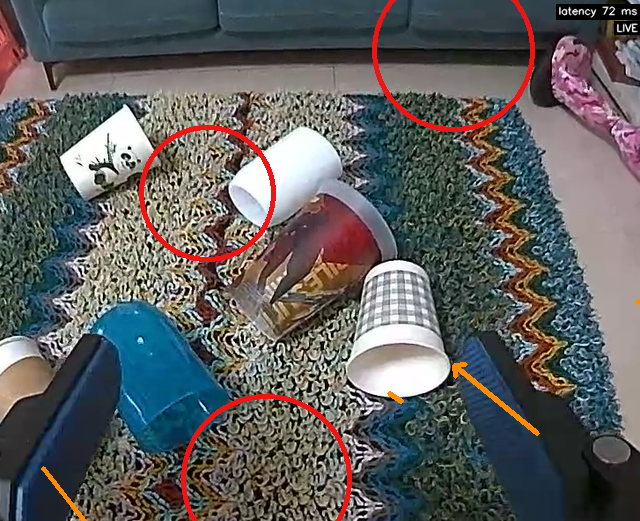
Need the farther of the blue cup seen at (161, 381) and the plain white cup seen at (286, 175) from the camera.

plain white cup

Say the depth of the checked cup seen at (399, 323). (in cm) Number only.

35.9

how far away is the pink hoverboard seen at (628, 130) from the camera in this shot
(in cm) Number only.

133.2

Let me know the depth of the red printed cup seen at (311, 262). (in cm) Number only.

38.8

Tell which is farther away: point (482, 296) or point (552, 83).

point (552, 83)

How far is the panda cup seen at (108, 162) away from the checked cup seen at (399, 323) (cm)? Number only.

30.6

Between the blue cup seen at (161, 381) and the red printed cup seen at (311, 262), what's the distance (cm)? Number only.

13.4

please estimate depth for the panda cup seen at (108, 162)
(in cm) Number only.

47.6

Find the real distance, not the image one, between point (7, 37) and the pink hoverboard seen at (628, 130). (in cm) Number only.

217.0

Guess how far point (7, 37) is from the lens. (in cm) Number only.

170.8

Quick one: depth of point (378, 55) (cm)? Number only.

168.3

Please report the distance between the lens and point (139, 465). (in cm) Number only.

35.6

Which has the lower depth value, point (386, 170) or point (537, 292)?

point (537, 292)

